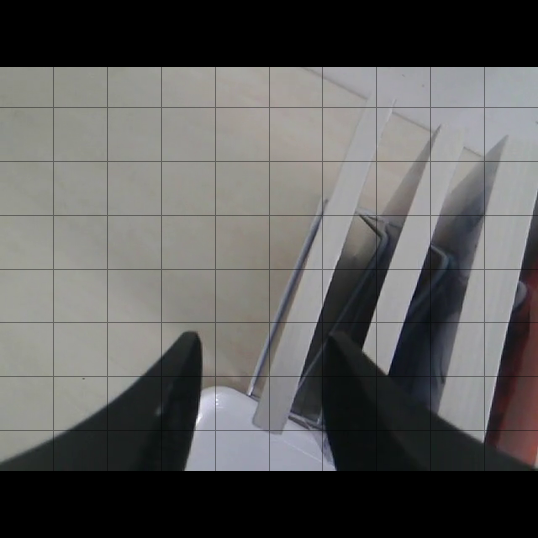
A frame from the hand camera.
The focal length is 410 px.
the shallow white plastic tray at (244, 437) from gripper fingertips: 24.3 cm.
